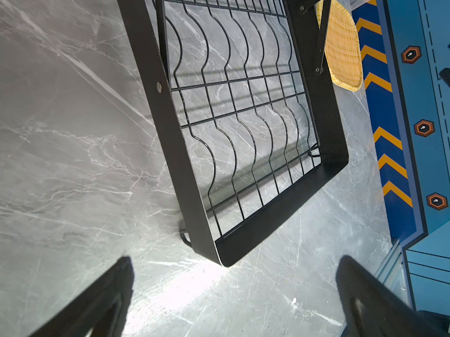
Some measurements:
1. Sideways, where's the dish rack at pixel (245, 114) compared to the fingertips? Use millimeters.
11 mm to the right
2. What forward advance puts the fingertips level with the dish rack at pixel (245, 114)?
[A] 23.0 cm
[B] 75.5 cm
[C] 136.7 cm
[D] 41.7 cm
A
